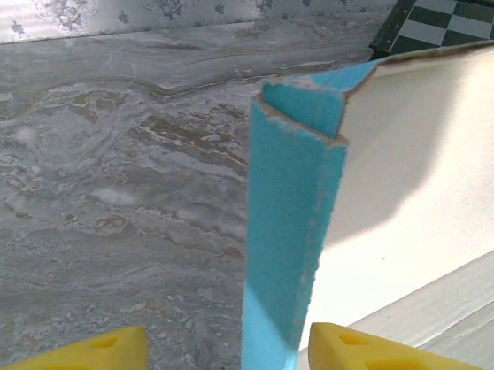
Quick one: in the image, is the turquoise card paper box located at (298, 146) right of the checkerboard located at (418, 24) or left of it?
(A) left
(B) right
A
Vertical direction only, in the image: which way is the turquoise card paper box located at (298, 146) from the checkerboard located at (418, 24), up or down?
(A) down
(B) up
A
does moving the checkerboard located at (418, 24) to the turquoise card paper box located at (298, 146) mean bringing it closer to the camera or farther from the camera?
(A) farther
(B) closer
B
